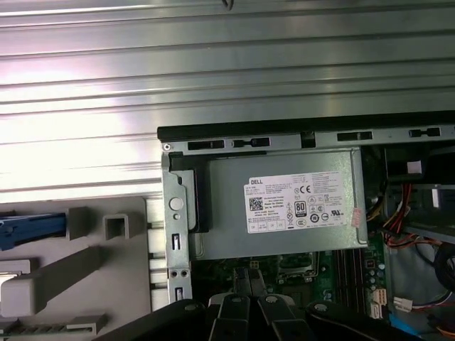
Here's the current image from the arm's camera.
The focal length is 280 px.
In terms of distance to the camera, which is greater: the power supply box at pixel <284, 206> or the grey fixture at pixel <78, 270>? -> grey fixture
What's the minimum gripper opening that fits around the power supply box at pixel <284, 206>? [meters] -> 0.078
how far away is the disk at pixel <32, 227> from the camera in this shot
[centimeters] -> 27.2
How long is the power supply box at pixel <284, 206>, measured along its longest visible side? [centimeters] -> 12.1
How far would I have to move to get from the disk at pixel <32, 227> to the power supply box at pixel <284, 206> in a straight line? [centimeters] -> 24.3
